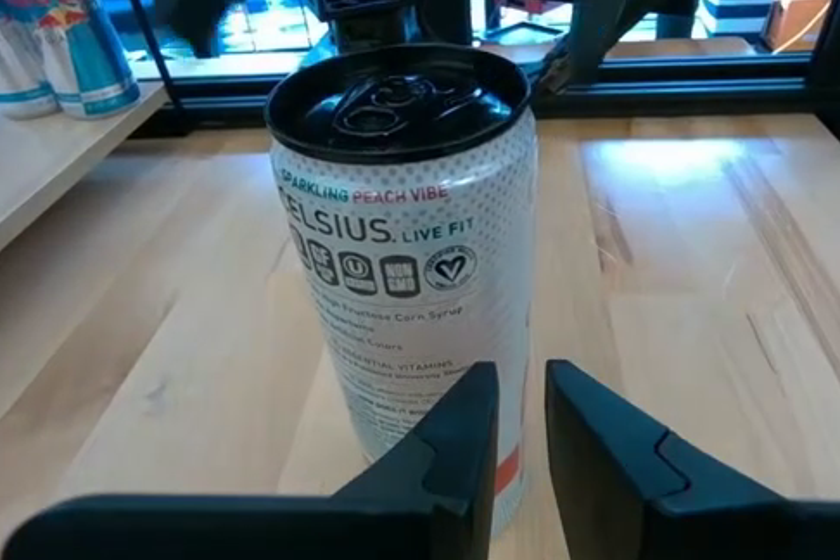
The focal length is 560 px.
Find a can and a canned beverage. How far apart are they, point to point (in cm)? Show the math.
Can: at (403, 125), depth ≈ 10.4 cm
Canned beverage: at (50, 0), depth ≈ 34.6 cm
Difference in the image plane ≈ 28.9 cm
Depth difference = 34.6 − 10.4 = 24.2 cm
Total distance = √(difference in the image plane² + depth difference²) = √(28.9² + 24.2²) = 37.7 cm
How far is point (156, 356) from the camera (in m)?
0.276
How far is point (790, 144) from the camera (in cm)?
39.8
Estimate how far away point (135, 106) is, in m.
0.402
